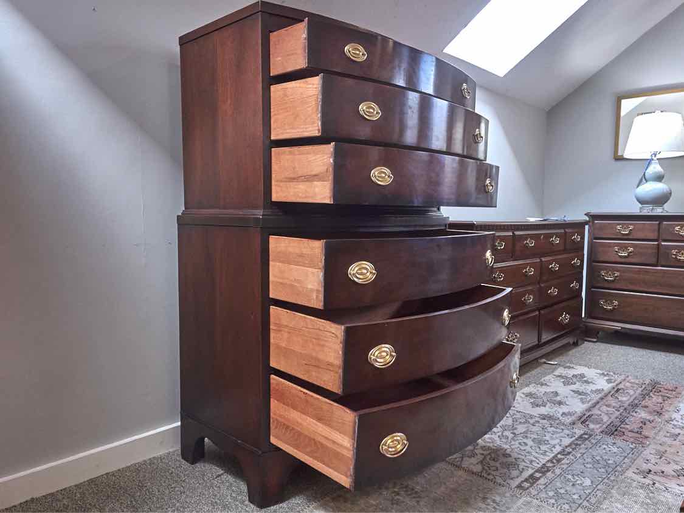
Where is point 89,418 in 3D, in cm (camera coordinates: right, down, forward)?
(-68, 43, 133)

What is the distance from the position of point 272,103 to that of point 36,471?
1062mm

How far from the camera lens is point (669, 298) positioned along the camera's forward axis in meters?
2.62

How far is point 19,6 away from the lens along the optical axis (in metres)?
1.14

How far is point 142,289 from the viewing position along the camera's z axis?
141 centimetres

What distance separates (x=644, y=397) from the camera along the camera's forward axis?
1968 millimetres

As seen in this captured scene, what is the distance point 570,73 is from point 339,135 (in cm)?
271

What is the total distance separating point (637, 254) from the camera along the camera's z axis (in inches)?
106

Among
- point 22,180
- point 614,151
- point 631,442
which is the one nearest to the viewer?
point 22,180

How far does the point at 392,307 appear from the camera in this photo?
4.45 ft

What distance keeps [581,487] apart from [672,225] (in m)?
1.84

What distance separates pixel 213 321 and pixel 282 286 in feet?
0.97

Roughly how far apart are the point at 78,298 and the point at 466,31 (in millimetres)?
2172

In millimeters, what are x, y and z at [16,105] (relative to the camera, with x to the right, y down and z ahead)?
(-757, -351, 1153)

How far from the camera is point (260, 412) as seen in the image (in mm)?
1135

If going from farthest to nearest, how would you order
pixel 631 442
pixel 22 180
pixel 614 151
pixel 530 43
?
pixel 614 151 > pixel 530 43 > pixel 631 442 > pixel 22 180

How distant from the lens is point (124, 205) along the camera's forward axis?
1.36 m

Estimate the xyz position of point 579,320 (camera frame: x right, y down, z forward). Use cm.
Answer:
(132, 36, 276)

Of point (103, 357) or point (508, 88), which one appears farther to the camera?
point (508, 88)

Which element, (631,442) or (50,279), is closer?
(50,279)

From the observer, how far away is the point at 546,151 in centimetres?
353

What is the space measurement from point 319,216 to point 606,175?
2.82 meters

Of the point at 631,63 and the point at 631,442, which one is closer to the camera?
the point at 631,442
